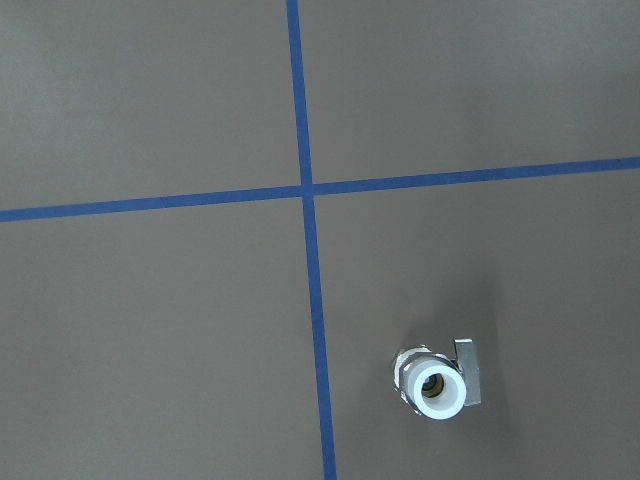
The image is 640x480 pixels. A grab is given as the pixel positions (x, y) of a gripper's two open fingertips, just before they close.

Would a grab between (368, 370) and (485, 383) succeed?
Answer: Yes

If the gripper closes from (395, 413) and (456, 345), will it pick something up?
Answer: Yes

